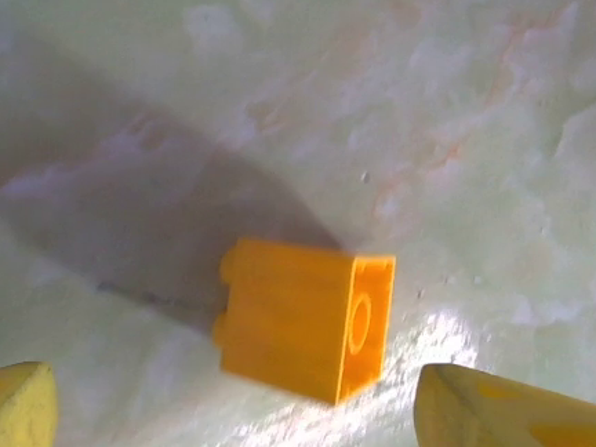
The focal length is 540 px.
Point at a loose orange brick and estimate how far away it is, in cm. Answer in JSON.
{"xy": [305, 319], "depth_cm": 11.4}
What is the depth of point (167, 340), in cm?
13.5
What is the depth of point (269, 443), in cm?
13.9
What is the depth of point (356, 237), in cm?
14.4
